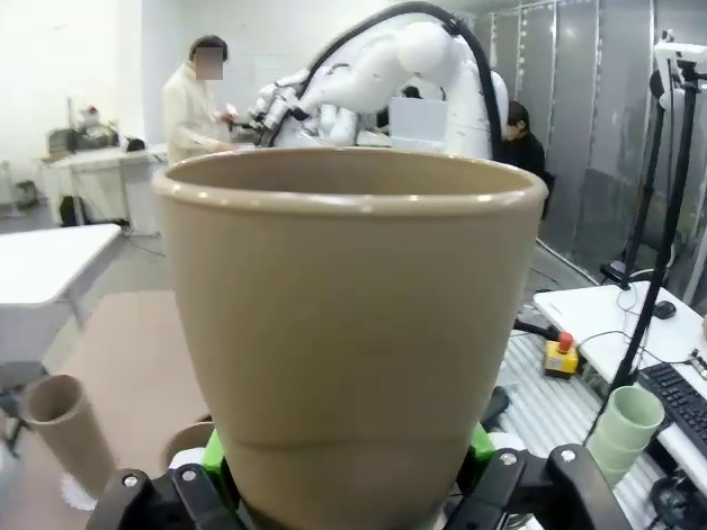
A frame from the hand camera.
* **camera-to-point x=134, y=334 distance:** 72.3 centimetres
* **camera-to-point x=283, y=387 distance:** 6.5 centimetres
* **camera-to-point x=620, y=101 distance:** 226.6 centimetres
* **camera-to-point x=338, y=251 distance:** 5.3 centimetres
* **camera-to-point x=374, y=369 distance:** 6.2 centimetres
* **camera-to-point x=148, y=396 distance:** 57.8 centimetres
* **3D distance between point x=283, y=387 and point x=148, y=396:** 63.4 centimetres
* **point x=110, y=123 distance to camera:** 356.1 centimetres
